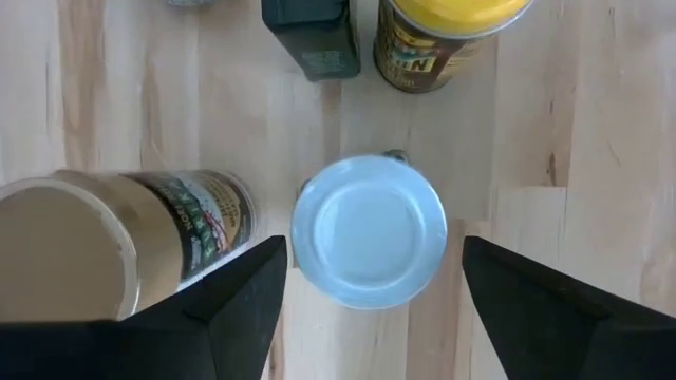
After rotating the image a quarter turn to the left, would the tan-lidded jar near (86, 248) sit above or below the white-capped bottle near (369, 231)? below
To pan the camera from the tan-lidded jar near (86, 248) toward the yellow-lidded jar near (449, 26), which way should it turn, right or left? right
